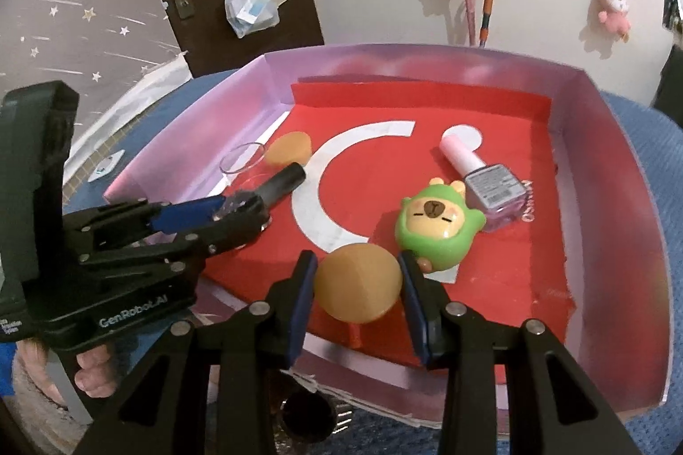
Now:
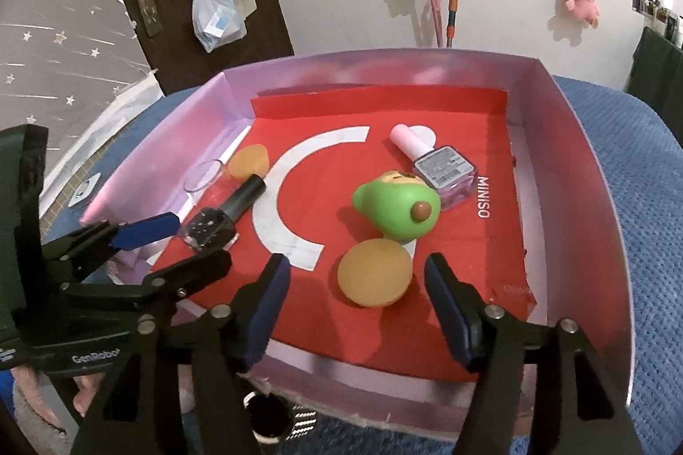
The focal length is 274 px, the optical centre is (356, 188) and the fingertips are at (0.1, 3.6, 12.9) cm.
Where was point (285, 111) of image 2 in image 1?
[327, 100]
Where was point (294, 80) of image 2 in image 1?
[336, 68]
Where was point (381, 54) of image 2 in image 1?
[425, 50]
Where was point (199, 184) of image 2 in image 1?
[235, 166]
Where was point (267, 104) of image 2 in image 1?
[308, 91]
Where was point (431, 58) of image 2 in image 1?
[475, 58]
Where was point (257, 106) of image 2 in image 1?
[297, 92]
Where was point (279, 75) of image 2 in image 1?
[321, 63]
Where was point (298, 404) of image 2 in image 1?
[340, 403]
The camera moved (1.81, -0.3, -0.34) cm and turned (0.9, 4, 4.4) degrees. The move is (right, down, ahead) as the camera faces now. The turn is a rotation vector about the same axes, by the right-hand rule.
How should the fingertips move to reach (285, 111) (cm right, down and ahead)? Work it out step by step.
Match in image 1: (327, 100)
Lens distortion: too large to triangulate
Depth by eye: about 26.9 cm
Right of the camera: about -7.3 cm
Down from the camera: about -8.0 cm
From the fingertips = (right, down, depth) - fingertips = (-7.3, -8.0, 26.9) - (0.1, 3.6, 12.9) = (-7.4, -11.6, 14.0) cm
Would the fingertips close on that exact spot? no
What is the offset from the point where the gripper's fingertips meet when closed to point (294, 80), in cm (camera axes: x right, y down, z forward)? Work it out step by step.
Match in image 1: (336, 68)
Lens distortion: too large to triangulate
Depth by eye: about 24.7 cm
Right of the camera: about -6.0 cm
Down from the camera: about -10.6 cm
From the fingertips = (right, down, depth) - fingertips = (-6.0, -10.6, 24.7) - (0.1, 3.6, 12.9) = (-6.1, -14.2, 11.8) cm
Would the fingertips close on that exact spot? no
